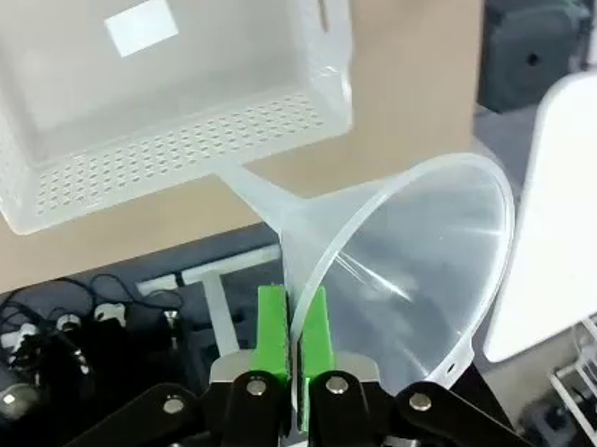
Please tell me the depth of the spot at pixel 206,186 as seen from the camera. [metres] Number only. 0.496
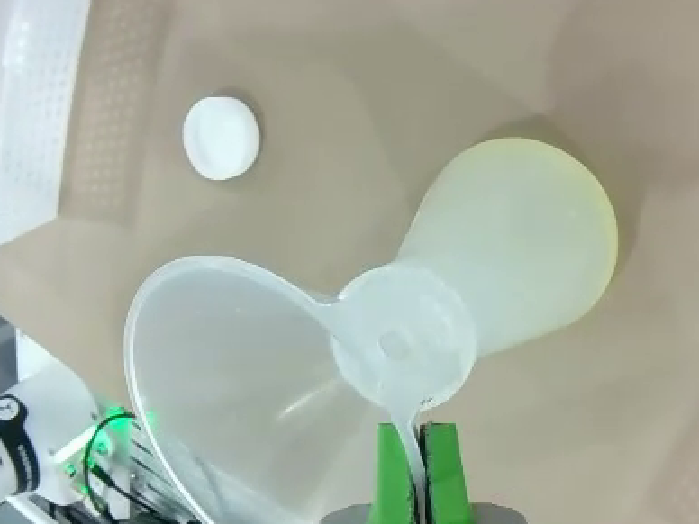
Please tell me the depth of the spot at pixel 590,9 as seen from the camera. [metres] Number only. 0.295
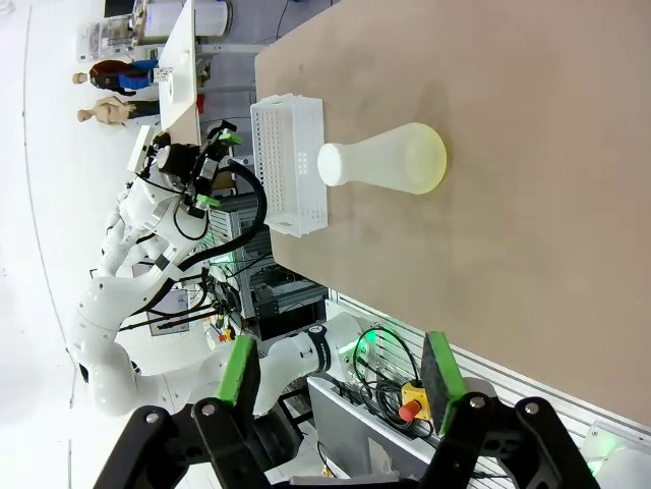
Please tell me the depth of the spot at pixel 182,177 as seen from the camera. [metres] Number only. 0.561
